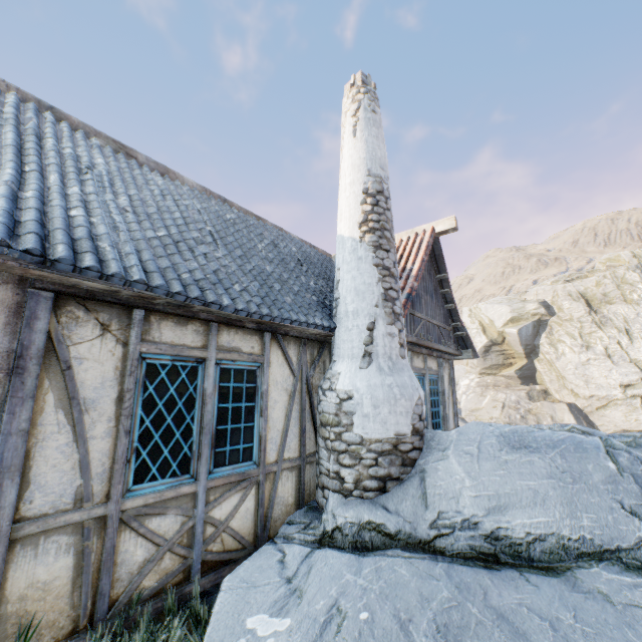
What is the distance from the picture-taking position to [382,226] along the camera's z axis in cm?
533

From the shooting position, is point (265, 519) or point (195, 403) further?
point (265, 519)

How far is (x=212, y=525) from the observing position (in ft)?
11.8

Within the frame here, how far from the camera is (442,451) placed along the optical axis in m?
4.35

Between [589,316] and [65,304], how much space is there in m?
36.9

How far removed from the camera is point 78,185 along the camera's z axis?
355 cm

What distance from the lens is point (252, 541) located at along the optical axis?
396 cm

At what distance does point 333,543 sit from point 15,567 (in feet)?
9.61

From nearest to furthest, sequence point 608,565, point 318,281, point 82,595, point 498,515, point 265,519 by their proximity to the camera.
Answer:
point 82,595, point 608,565, point 498,515, point 265,519, point 318,281

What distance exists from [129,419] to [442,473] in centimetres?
364

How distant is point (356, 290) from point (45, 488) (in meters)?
4.12

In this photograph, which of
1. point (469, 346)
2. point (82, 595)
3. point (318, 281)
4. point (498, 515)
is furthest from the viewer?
point (469, 346)

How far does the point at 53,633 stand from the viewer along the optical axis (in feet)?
8.14

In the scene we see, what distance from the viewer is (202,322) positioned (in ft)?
12.5

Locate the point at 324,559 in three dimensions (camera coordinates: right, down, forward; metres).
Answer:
(0.04, 2.44, 3.28)

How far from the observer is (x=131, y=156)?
213 inches

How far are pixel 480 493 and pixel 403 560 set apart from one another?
123cm

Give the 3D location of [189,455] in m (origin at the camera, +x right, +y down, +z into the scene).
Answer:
(-1.43, 1.47, 3.49)

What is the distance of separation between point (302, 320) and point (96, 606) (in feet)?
11.3

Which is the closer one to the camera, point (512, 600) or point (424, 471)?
point (512, 600)

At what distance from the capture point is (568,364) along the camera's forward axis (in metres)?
28.6

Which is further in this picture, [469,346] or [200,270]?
[469,346]

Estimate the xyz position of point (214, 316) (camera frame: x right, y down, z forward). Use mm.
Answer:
(-1299, -55, 3902)
